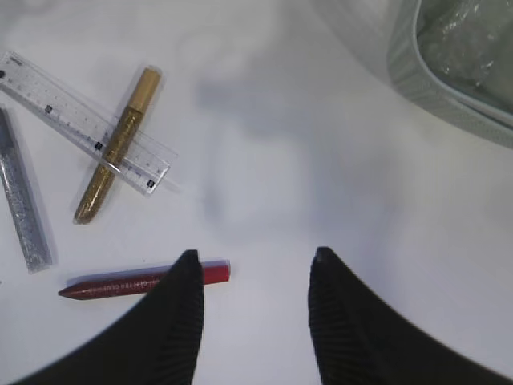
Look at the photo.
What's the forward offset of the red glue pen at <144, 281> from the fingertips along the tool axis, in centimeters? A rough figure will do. 15cm
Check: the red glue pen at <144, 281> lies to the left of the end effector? yes
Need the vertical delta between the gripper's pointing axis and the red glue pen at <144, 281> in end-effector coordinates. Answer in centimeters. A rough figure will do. down 12cm
